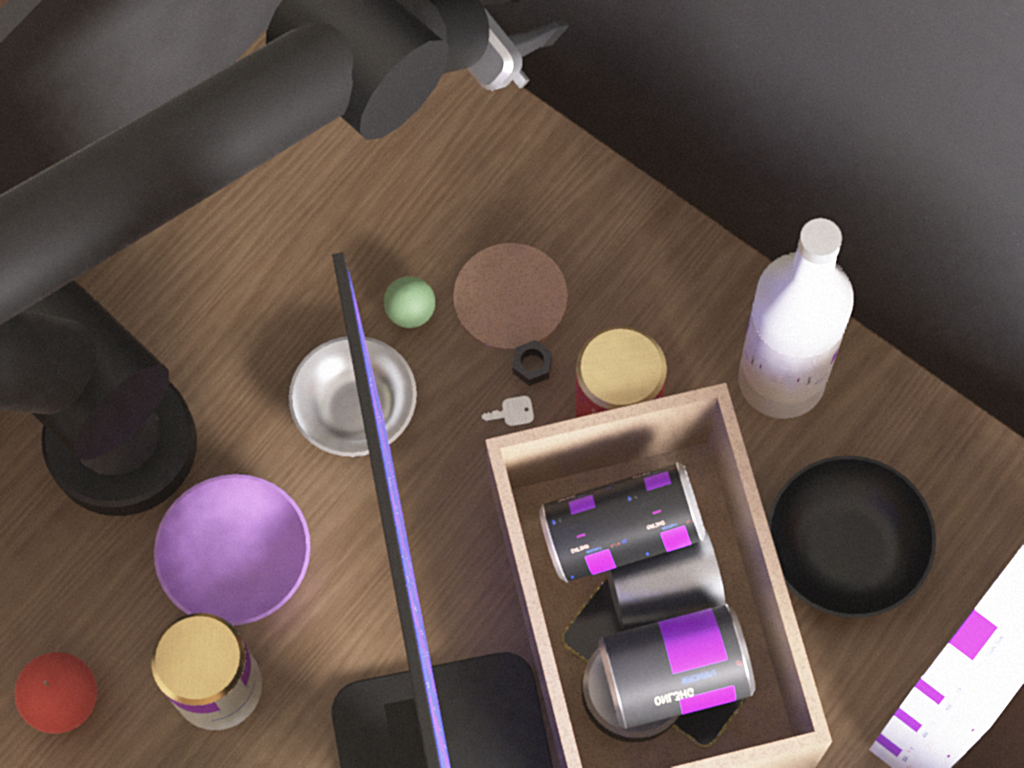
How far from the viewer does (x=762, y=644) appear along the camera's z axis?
1.802 m

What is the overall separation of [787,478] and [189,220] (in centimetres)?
57.9

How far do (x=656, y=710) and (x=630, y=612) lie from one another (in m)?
0.100

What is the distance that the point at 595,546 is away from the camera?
5.652ft

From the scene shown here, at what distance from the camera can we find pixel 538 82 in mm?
2148

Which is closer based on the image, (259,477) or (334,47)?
(334,47)

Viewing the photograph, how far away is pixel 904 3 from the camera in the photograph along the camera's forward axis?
5.173 ft

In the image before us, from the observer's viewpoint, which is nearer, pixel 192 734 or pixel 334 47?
pixel 334 47

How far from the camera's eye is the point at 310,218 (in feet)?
6.385

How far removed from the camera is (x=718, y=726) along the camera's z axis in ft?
5.812

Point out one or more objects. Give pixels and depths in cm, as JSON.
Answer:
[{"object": "can", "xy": [618, 371], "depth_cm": 177.3}, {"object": "bowl", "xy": [852, 536], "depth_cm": 183.1}]

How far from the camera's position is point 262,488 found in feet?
6.028

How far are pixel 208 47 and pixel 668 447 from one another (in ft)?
1.788

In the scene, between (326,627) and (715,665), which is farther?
(326,627)

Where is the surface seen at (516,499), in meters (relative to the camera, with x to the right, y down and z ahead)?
(0.004, 0.098, 1.849)

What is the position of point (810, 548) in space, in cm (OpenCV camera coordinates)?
(25.1, 13.8, 182.8)

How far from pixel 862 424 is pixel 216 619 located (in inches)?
22.73

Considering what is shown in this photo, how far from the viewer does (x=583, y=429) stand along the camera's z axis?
1.748 metres
